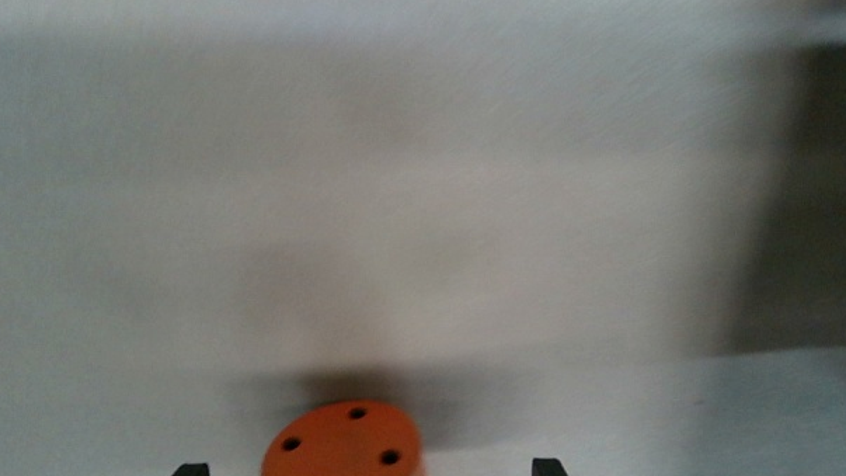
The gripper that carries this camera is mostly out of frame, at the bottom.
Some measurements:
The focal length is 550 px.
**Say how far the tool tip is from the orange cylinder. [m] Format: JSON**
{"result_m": 0.020}

